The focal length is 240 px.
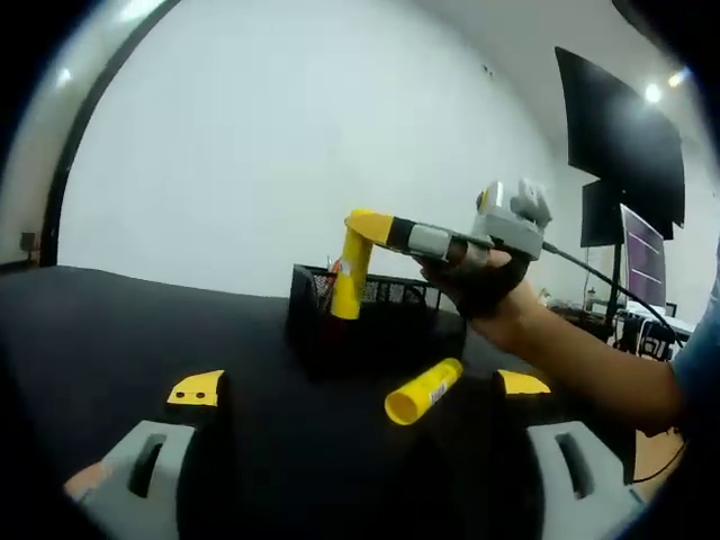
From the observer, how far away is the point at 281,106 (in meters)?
0.51

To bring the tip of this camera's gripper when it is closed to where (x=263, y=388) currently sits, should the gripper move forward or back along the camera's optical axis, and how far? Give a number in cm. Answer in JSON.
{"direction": "forward", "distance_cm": 4.2}

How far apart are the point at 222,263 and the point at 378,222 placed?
456 millimetres

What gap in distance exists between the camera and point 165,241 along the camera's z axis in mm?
413

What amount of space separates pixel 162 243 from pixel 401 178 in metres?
0.71

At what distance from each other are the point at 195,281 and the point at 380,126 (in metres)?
0.70

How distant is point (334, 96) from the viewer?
581mm

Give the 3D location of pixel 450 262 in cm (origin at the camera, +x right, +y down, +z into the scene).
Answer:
(7.0, -0.6, 18.7)

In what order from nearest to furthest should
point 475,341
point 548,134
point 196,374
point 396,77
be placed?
point 196,374
point 475,341
point 396,77
point 548,134

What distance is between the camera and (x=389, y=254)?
2.402 ft

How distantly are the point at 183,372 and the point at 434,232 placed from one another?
0.24 meters

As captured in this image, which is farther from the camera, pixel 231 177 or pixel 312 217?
pixel 312 217

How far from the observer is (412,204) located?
2.479 ft

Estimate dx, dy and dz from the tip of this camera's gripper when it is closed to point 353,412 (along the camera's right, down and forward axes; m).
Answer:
(-0.006, 0.058, 0.035)

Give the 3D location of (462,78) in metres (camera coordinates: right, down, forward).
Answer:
(0.521, -1.019, 0.876)

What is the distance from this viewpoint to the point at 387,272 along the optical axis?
73.6cm

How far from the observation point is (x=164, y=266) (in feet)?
1.37

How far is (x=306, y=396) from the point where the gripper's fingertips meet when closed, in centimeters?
8.3

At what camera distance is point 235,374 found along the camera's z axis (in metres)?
0.18

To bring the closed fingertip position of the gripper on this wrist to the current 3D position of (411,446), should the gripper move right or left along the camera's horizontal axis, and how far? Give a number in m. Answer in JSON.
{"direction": "right", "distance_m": 0.033}

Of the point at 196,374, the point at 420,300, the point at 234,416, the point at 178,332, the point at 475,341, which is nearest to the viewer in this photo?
the point at 234,416

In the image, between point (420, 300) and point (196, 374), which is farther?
point (420, 300)

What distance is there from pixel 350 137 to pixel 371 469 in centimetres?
73.0

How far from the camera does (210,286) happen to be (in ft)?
1.59

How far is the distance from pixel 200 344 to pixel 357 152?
0.63 meters

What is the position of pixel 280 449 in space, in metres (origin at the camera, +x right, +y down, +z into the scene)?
(-0.049, 0.104, 0.103)
